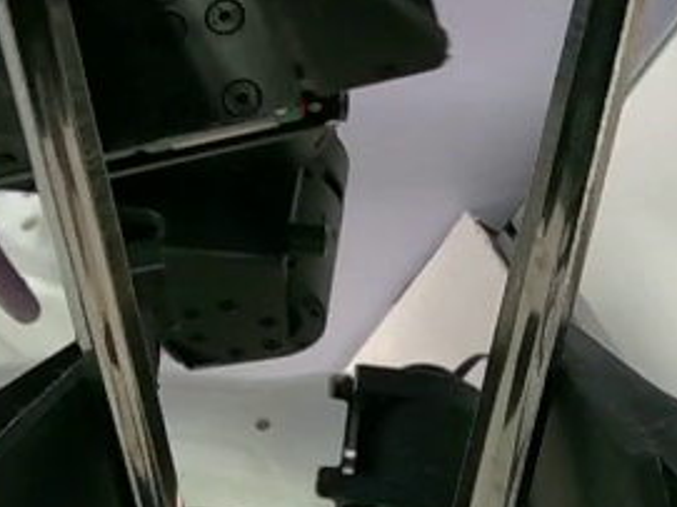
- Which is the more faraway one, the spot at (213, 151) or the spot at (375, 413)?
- That would be the spot at (375, 413).
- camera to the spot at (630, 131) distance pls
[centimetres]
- Somewhere near 60.9 cm.
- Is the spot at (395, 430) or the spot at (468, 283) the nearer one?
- The nearer one is the spot at (395, 430).
